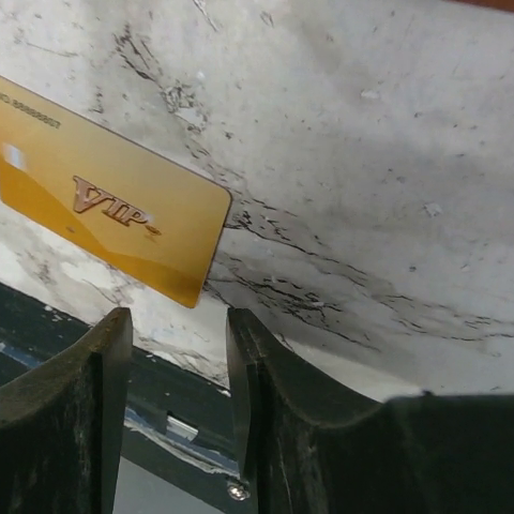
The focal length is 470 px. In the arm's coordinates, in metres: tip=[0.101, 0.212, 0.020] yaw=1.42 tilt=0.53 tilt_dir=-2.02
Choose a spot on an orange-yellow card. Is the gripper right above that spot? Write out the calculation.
Orange-yellow card: at (117, 198)
Where the gripper would land: (197, 295)
Error right in the image: about -0.027 m
Error up in the image: about 0.031 m
Image right, in the arm's axes = (cos(yaw), sin(yaw)) = (cos(1.42), sin(1.42)) = (0.150, 0.989)
Image up, in the arm's axes = (-sin(yaw), cos(yaw)) = (-0.989, 0.150)
Move = error right * image right + error up * image up = -0.027 * (0.150, 0.989) + 0.031 * (-0.989, 0.150) = (-0.035, -0.022) m
Goal = tip + move = (0.101, 0.212) + (-0.035, -0.022) = (0.066, 0.190) m
Length of the move = sqrt((-0.035)^2 + (-0.022)^2) = 0.041 m
Lined up (within 0.02 m)? 0.041 >= 0.02, so no
